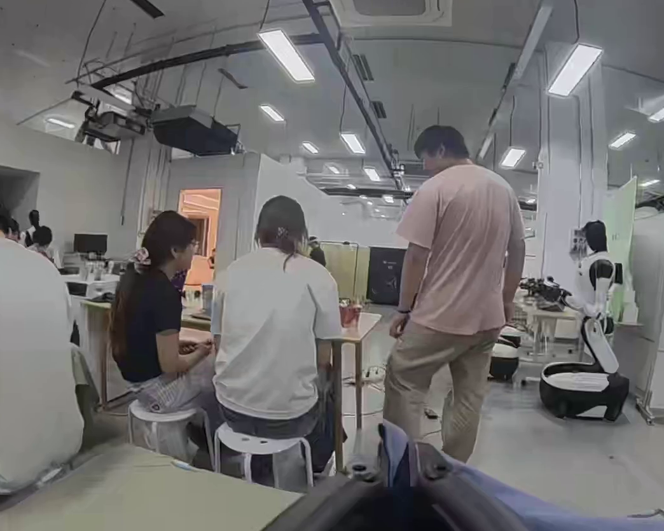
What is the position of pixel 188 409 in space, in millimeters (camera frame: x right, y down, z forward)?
(-583, 550, 1297)

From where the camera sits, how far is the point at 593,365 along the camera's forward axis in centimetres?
227.8

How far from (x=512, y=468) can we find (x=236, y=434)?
57.18 inches

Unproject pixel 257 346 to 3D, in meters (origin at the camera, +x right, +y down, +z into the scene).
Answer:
(-0.237, 0.251, 1.108)

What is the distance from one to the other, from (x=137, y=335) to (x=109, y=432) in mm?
1118

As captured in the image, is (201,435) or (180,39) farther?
(180,39)

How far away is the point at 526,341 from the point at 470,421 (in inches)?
133.46

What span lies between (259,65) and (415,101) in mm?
3289

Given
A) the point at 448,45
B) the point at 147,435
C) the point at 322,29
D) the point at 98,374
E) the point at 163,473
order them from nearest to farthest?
the point at 163,473
the point at 147,435
the point at 98,374
the point at 322,29
the point at 448,45

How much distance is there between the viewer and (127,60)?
514.4 cm

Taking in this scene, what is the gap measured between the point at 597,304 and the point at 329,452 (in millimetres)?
2087

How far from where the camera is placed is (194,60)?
4287mm

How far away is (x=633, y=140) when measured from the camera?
505.7 cm

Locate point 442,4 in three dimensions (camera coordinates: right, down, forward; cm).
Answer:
(80.3, -218.9, 241.7)

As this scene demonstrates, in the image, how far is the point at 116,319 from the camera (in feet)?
3.97

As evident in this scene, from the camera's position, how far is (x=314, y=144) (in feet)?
25.82

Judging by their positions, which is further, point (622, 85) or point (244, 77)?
point (244, 77)

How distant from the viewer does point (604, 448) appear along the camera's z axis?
1.61 m

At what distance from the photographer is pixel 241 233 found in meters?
6.85

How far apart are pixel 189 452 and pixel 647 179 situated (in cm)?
846.7

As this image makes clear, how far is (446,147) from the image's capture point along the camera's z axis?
1501 millimetres

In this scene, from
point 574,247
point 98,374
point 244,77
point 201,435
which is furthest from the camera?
point 244,77

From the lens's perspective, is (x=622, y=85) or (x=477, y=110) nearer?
(x=622, y=85)
